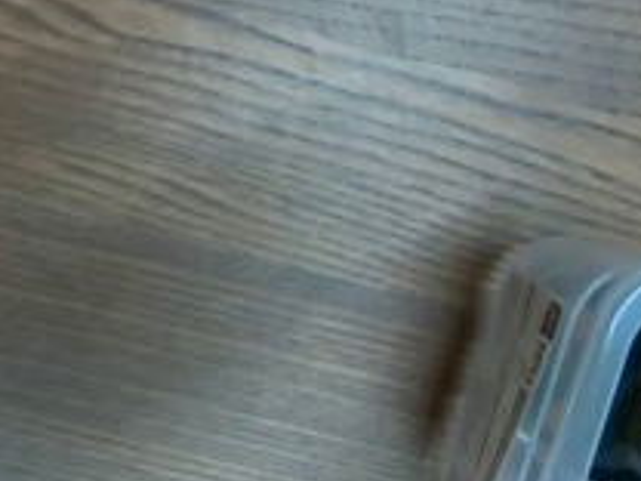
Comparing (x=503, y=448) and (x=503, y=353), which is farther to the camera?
(x=503, y=353)

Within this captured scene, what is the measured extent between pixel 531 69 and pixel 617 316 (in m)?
0.111

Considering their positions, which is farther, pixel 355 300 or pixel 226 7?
pixel 355 300

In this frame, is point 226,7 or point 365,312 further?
point 365,312

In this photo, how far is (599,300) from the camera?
24.4 centimetres

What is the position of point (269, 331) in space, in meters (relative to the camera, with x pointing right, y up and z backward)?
(-0.017, -0.029, -0.322)

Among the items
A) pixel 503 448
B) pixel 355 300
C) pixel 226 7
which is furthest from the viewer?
pixel 355 300

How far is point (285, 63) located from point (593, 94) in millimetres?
99

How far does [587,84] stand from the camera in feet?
1.062

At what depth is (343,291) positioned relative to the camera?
323mm

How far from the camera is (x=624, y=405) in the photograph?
25.5cm

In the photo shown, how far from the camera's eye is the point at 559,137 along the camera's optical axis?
0.325 metres

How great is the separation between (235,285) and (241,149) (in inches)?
1.69

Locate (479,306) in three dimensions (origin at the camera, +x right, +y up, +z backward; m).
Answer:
(0.050, -0.021, -0.331)

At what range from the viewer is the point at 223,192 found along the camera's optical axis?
31.2 cm

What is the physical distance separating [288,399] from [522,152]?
0.109 metres

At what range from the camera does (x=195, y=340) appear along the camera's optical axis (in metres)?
0.319

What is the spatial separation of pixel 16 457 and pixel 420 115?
0.552 feet

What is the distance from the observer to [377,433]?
1.093 feet

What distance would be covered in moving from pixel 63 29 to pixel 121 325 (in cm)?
9.4

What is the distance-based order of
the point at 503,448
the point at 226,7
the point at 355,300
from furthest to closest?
the point at 355,300
the point at 226,7
the point at 503,448

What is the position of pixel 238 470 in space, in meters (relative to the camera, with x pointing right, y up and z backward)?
(-0.027, -0.075, -0.328)

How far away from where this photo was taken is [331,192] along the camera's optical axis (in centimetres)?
31.7
